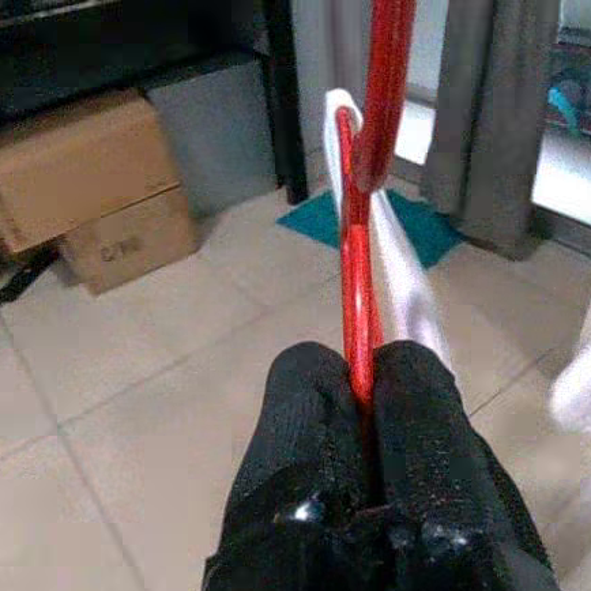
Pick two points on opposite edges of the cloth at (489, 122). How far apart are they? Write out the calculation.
Physical size ≈ 22.8 cm
Endpoints: (436, 114), (542, 130)
Size in the image = √((542 - 436)² + (130 - 114)²) = 107 px
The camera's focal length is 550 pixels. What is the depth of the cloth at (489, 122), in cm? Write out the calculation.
Distance from the camera = focal length × physical size / size in the image = 550 × 22.8 / 107 = 117.2 cm
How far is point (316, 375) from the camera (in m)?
0.081
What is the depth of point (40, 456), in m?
1.051
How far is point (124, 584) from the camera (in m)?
0.855
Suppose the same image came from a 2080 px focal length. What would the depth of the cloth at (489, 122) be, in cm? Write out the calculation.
Distance from the camera = focal length × physical size / size in the image = 2080 × 22.8 / 107 = 443.2 cm
